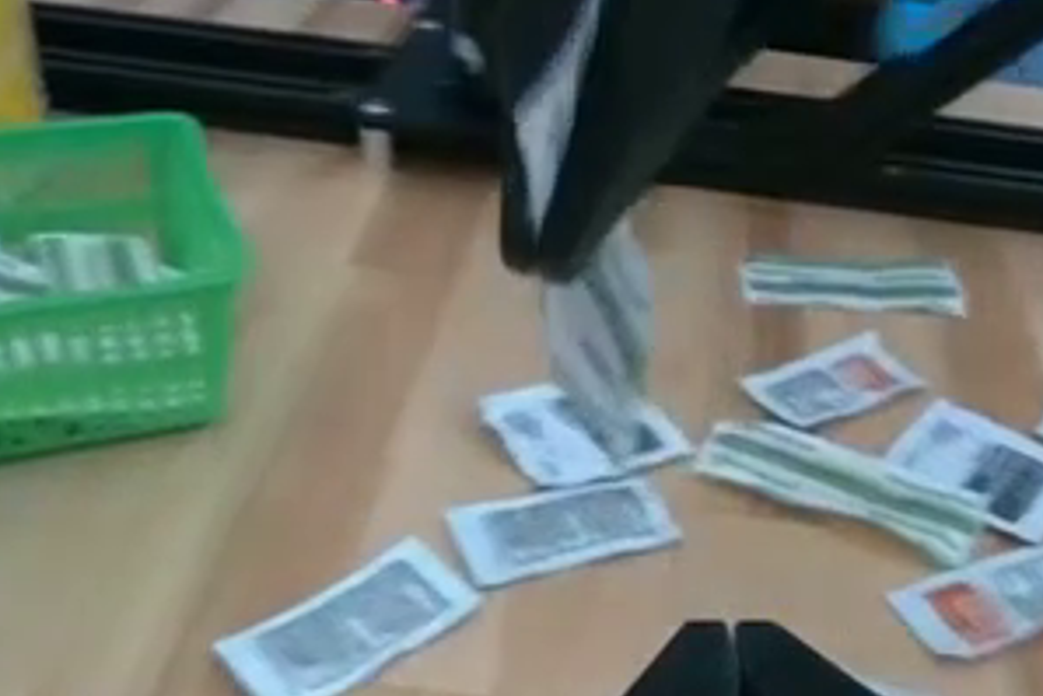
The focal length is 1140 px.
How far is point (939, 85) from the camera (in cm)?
47.6
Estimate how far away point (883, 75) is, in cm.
48.6
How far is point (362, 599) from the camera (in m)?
0.301
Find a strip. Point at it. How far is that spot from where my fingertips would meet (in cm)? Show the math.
Where the fingertips would meet: pixel (739, 680), depth ≈ 11.0 cm
Strip: pixel (778, 459), depth ≈ 36.2 cm
Forward = object depth - fingertip depth = 36.2 - 11.0 = 25.2 cm
Right of the fingertips ≈ 3.6 cm
Down from the fingertips ≈ -2.6 cm
Straight-line distance = sqrt(forward^2 + right^2 + down^2) = sqrt(25.2^2 + 3.6^2 + (-2.6)^2) = 25.6 cm
